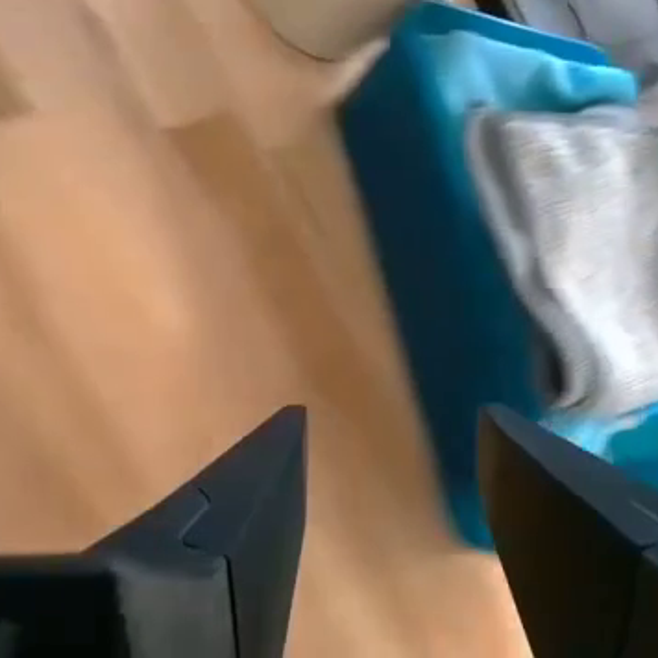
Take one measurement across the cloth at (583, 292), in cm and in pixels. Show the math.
Real size: about 14.0 cm
Opposite edges: (574, 115), (590, 414)
Size in the image = sqrt((590 - 574)^2 + (414 - 115)^2) = 299 px
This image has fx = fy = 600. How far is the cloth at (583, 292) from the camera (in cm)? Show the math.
Depth = focal length * real size / size in the image = 600 * 14.0 / 299 = 28.1 cm
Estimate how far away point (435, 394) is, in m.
0.284
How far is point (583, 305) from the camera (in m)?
0.260
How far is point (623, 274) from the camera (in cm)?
28.9
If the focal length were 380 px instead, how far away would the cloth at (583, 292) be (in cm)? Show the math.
Depth = focal length * real size / size in the image = 380 * 14.0 / 299 = 17.8 cm
